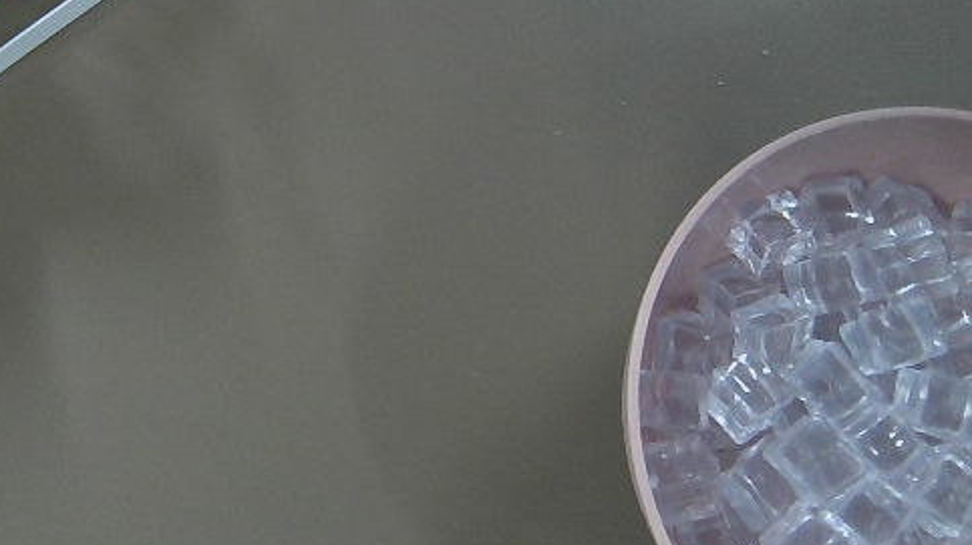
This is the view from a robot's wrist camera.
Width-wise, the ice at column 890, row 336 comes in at 0.8 inches.
